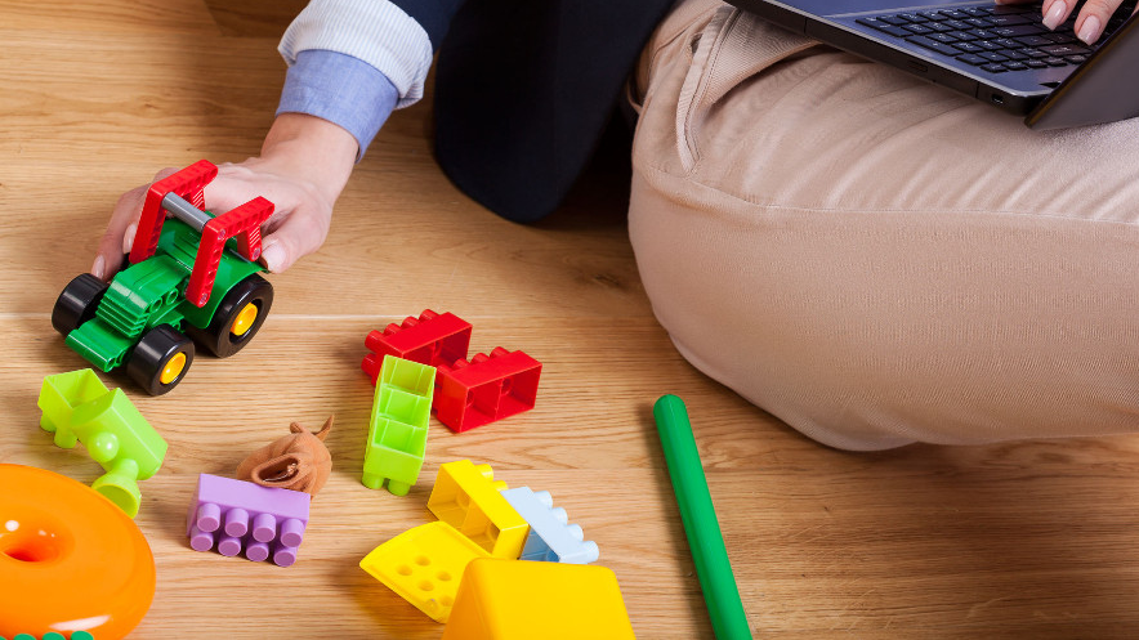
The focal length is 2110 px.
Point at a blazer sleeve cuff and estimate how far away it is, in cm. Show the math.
Location: (363, 36)
Edges: (300, 12), (430, 63)
Apparent size = √((430 − 300)² + (63 − 12)²) = 140 px
True size ≈ 8.6 cm
Depth = focal length × true size ÷ apparent size = 2110 × 8.6 ÷ 140 = 129.6 cm
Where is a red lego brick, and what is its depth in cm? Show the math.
Location: (485, 388)
Edges: (432, 408), (543, 366)
Apparent size = √((543 − 432)² + (408 − 366)²) = 119 px
True size ≈ 6.9 cm
Depth = focal length × true size ÷ apparent size = 2110 × 6.9 ÷ 119 = 122.3 cm
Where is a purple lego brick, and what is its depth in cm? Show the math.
Location: (248, 520)
Edges: (190, 510), (303, 529)
Apparent size = √((303 − 190)² + (529 − 510)²) = 115 px
True size ≈ 6.1 cm
Depth = focal length × true size ÷ apparent size = 2110 × 6.1 ÷ 115 = 111.9 cm
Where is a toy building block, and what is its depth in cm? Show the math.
Location: (398, 425)
Edges: (388, 489), (407, 362)
Apparent size = √((407 − 388)² + (489 − 362)²) = 128 px
True size ≈ 7.2 cm
Depth = focal length × true size ÷ apparent size = 2110 × 7.2 ÷ 128 = 118.7 cm
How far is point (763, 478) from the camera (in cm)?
127.9
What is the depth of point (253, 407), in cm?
121.0
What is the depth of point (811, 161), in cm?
123.0
